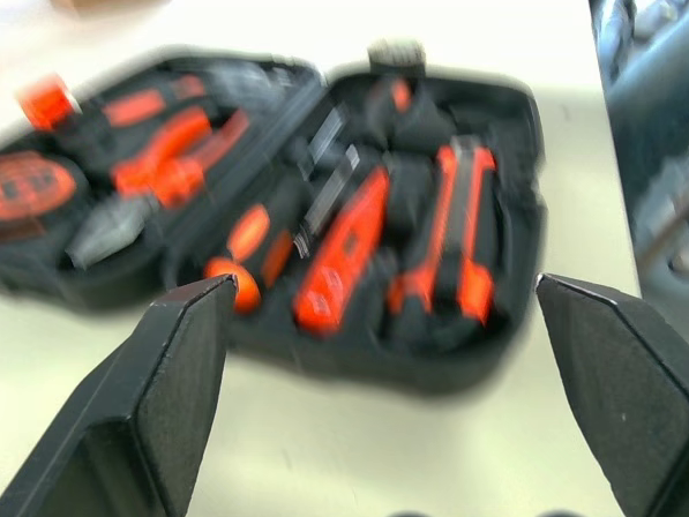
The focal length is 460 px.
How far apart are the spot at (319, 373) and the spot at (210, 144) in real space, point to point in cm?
15.5
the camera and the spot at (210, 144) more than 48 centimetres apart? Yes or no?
no
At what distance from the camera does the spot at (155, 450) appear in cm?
6.3
